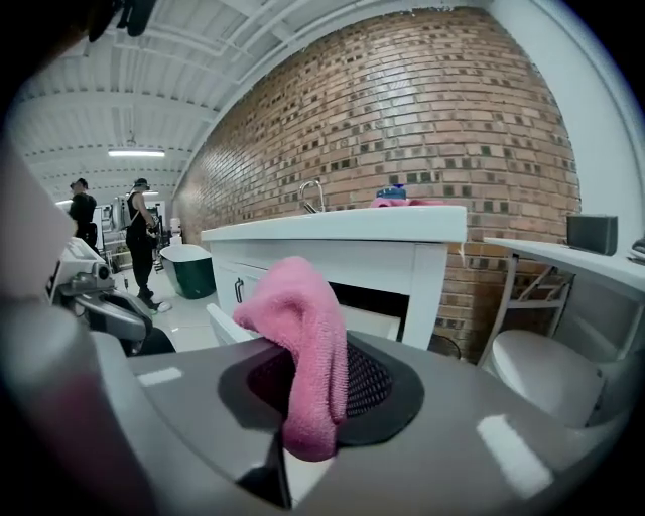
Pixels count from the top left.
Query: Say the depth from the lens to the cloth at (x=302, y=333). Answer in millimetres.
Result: Close to 70 mm.
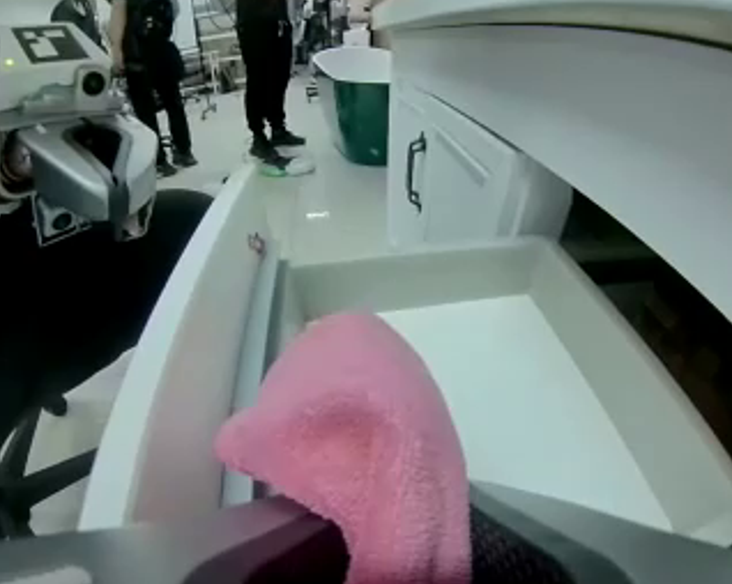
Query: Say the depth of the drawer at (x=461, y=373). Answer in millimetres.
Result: Close to 246 mm.
